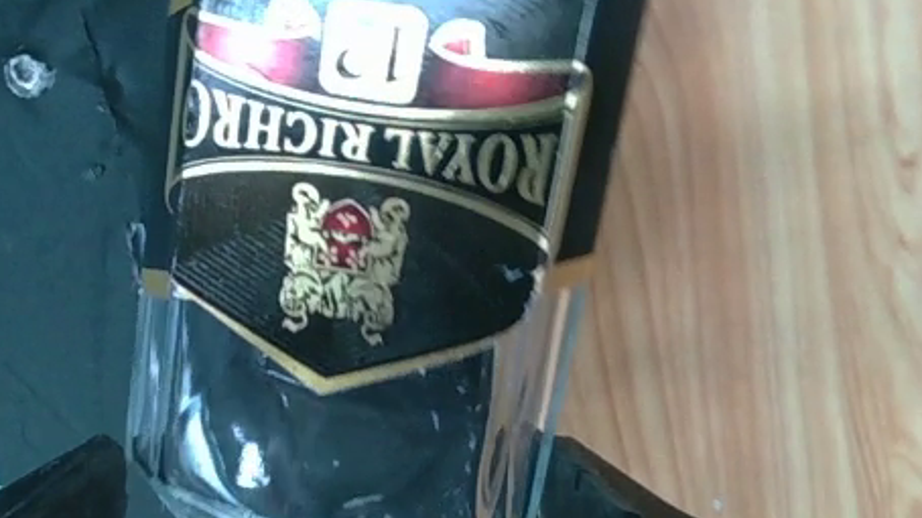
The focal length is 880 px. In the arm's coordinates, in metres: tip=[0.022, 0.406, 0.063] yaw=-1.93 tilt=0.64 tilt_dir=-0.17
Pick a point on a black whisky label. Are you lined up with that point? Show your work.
Black whisky label: at (382, 204)
Where the gripper would land if it went straight down: (330, 456)
Error right in the picture ≈ 0.012 m
Error up in the picture ≈ 0.045 m
Picture right, in the arm's axes = (cos(yaw), sin(yaw)) = (cos(-1.93), sin(-1.93)) = (-0.352, -0.936)
Picture up, in the arm's axes = (-sin(yaw), cos(yaw)) = (0.936, -0.352)
Move = error right * picture right + error up * picture up = 0.012 * (-0.352, -0.936) + 0.045 * (0.936, -0.352) = (0.038, -0.027) m
New position = tip + move = (0.022, 0.406) + (0.038, -0.027) = (0.060, 0.379) m
Distance to move = sqrt(0.038^2 + (-0.027)^2) = 0.047 m
Lined up (within 0.02 m)? 0.047 >= 0.02, so no
